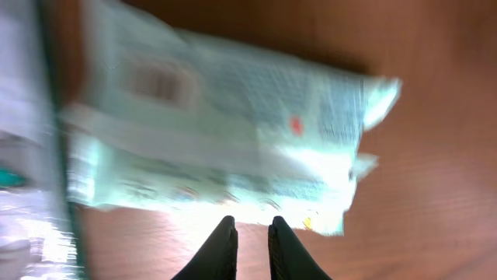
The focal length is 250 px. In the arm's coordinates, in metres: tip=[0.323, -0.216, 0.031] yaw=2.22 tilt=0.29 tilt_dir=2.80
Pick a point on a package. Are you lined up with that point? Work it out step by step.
Package: pixel (214, 116)
Spot straight below the gripper: (229, 182)
Offset right in the picture ≈ -0.006 m
Offset up in the picture ≈ 0.035 m
Picture right, in the arm's axes = (cos(yaw), sin(yaw)) = (cos(2.22), sin(2.22)) = (-0.605, 0.797)
Picture up, in the arm's axes = (-sin(yaw), cos(yaw)) = (-0.797, -0.605)
Move = offset right × picture right + offset up × picture up = -0.006 × (-0.605, 0.797) + 0.035 × (-0.797, -0.605) = (-0.024, -0.026) m
Goal = tip + move = (0.323, -0.216) + (-0.024, -0.026) = (0.299, -0.242) m
Length of the move = √((-0.024)² + (-0.026)²) = 0.035 m
Lined up (within 0.02 m)? 0.035 ≥ 0.02, so no
